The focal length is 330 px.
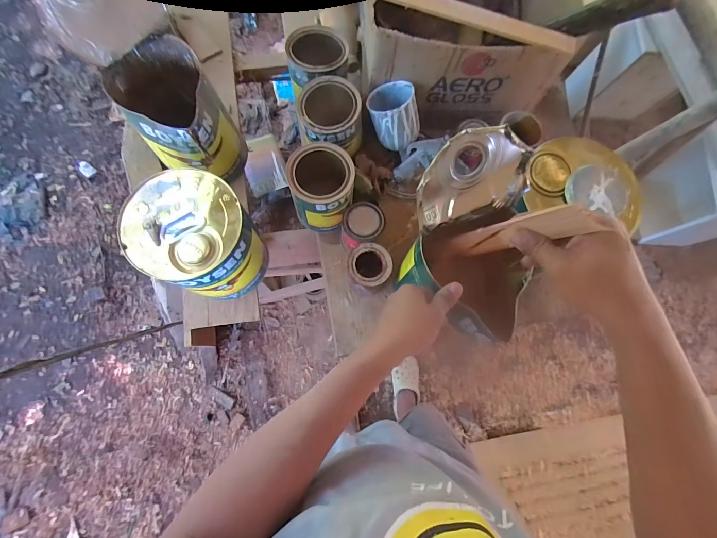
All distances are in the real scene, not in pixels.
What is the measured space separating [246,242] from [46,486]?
1.336 m

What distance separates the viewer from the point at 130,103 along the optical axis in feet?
1.589

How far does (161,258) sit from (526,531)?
3.694 feet

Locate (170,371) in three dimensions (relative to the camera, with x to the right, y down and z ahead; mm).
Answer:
(-748, 410, 1316)

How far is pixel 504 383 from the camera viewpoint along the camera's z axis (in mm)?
1290

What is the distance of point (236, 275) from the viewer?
1.769 feet

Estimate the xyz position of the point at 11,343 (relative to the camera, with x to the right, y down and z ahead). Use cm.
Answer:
(-129.5, 27.8, 123.2)

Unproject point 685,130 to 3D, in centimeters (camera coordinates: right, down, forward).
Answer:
(75.4, -31.8, 76.0)

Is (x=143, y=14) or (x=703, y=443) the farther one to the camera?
(x=143, y=14)

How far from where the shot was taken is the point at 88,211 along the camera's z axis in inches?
54.65

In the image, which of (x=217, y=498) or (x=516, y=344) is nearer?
(x=217, y=498)

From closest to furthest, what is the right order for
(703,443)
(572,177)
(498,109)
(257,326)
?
(703,443), (572,177), (498,109), (257,326)

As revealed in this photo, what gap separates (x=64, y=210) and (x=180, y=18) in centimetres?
107.3

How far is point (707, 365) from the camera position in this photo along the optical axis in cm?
138.9

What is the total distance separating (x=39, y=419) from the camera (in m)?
1.197

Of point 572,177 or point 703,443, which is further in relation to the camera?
point 572,177

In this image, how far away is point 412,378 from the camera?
48.90 inches

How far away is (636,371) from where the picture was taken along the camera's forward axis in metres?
0.260

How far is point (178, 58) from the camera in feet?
1.817

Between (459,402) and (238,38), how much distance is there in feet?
5.860

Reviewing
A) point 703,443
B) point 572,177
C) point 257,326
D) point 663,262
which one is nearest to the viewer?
point 703,443

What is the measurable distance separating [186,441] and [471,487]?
4.177 feet

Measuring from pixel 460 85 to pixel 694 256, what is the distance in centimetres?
159.3
